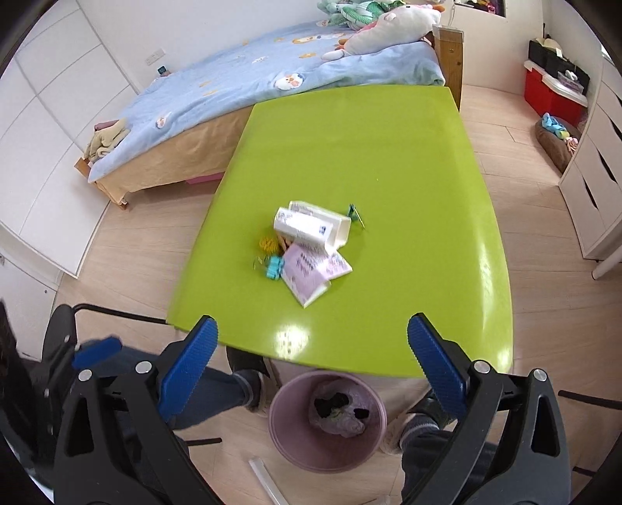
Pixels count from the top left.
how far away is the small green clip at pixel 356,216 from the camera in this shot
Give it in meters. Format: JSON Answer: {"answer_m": 0.291}
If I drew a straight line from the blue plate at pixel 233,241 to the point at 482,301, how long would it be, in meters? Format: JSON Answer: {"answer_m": null}
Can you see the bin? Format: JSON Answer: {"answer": true}
